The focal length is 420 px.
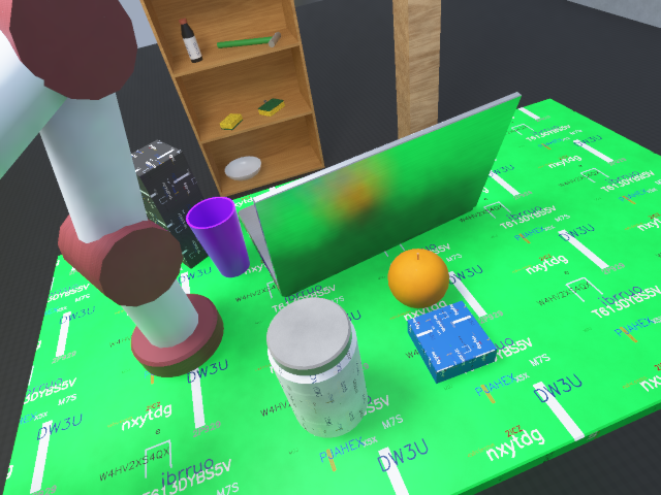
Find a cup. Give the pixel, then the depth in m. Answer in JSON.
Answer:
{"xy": [221, 235], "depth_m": 0.588}

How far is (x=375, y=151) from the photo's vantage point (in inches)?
18.05

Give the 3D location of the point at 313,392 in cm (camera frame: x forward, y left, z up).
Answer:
(37.9, 1.6, -13.2)

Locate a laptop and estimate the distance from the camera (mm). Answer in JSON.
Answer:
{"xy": [376, 198], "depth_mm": 524}

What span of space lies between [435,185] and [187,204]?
36.6cm

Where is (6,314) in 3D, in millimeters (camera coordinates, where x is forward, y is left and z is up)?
(1714, 1332, -274)

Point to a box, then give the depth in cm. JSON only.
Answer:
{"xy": [450, 341], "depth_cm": 48.7}

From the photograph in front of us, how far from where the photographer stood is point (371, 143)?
7.372ft

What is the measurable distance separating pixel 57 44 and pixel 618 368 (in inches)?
24.24

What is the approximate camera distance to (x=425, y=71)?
177.5 cm

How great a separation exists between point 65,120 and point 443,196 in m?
0.46

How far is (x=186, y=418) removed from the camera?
49.8 cm

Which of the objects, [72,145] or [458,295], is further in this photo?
[458,295]

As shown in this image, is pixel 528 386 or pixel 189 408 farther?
pixel 189 408

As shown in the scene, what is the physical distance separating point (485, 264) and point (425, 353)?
0.19 metres

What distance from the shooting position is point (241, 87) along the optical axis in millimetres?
2008

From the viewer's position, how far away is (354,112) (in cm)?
253.3

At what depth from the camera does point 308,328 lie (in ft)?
1.27

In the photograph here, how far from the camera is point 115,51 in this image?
34.1 centimetres

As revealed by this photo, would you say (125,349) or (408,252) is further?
(125,349)
